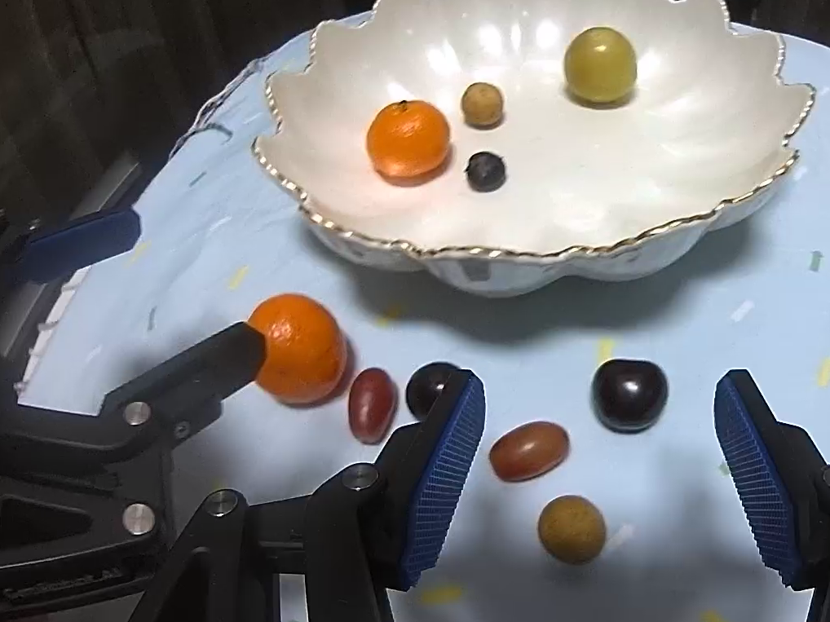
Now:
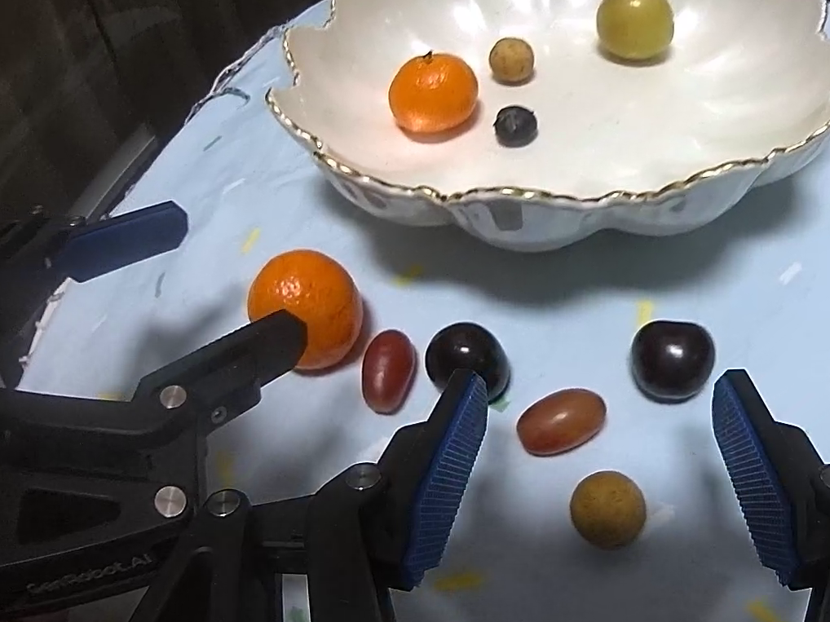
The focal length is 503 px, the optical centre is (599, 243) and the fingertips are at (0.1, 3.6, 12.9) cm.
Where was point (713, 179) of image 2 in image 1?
[661, 235]
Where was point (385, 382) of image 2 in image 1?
[369, 416]
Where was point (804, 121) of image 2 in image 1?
[757, 166]
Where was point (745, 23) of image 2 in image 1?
[707, 64]
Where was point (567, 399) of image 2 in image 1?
[534, 431]
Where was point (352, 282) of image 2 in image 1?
[336, 323]
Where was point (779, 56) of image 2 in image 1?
[737, 98]
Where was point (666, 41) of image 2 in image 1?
[630, 84]
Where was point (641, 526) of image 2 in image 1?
[602, 544]
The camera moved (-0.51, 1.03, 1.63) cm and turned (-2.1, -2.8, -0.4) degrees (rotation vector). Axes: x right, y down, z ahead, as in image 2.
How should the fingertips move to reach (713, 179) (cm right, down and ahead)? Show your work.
Same point in image 1: (661, 235)
Lens distortion: small
With the camera's turn undone = (661, 235) rotated by (2.1, 2.8, 0.4) degrees = (686, 217)
Disparity in y = 217 - 179 = 38 px
Pixels from centre = 217 - 243 = -26 px
Depth = (focal length * move down - pixels from centre * move ahead) / disparity = (503 * 1.03 - (-26) * 1.63) / 38 = (518.09 - (-42.38)) / 38 = 560.47 / 38 = 14.7 cm
Right of the camera = (x - centre x) * depth / focal length = (713 - 599) * 14.7 / 503 = 3.3 cm
Down from the camera = (y - centre y) * depth / focal length = (179 - 243) * 14.7 / 503 = -1.9 cm
From the fingertips = (right, down, depth) - fingertips = (3.3, -1.9, 14.7) - (0.1, 3.6, 12.9) = (3.2, -5.5, 1.8) cm
If I closed now, would that point be between the fingertips? no
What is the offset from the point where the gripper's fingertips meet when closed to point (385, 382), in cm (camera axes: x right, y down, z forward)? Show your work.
Same point in image 1: (369, 416)
Lens distortion: too large to triangulate
Depth by eye ≈ 15.3 cm
Right of the camera ≈ -7.2 cm
Down from the camera ≈ 4.7 cm
From the fingertips = (right, down, depth) - fingertips = (-7.2, 4.7, 15.3) - (0.1, 3.6, 12.9) = (-7.3, 1.1, 2.4) cm
If I closed now, would that point be between the fingertips? no
